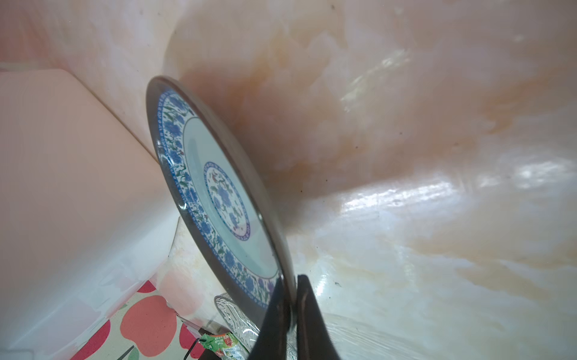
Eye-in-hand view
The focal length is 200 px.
**What's the 3D distance pixel column 384, row 172 to pixel column 51, row 334?**
Around 0.297 m.

**depth from camera for pixel column 132, row 37**
Around 0.132 m.

**What's the distance to pixel column 507, row 308 from the camera position?**
Around 0.091 m.

**closer one? pixel column 169, row 14 / pixel column 51, row 334**
Pixel column 169, row 14.

